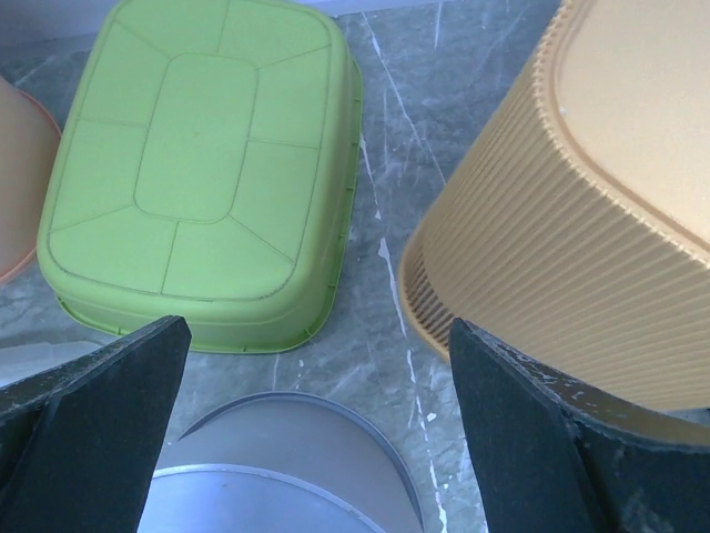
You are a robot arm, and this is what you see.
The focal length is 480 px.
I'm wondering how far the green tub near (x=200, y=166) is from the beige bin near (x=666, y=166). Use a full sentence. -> The direct distance between the beige bin near (x=666, y=166) and the green tub near (x=200, y=166) works out to 33.9 cm.
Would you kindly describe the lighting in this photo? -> The lighting is soft and fairly even, with a cool, bluish tint on the floor.
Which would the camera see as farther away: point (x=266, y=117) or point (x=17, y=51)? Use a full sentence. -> Of point (x=266, y=117) and point (x=17, y=51), the one sitting further away is point (x=17, y=51).
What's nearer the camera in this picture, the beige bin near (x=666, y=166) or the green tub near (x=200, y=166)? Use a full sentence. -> When the beige bin near (x=666, y=166) and the green tub near (x=200, y=166) are compared by distance to the camera, the closer is the beige bin.
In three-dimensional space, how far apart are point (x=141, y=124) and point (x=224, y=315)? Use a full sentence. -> The real-world distance between point (x=141, y=124) and point (x=224, y=315) is approximately 18.8 cm.
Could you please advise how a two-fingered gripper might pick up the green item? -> Try gripping it by the thin rim along its lower edge, since the broad top is too wide to pinch.
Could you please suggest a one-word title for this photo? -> Containers
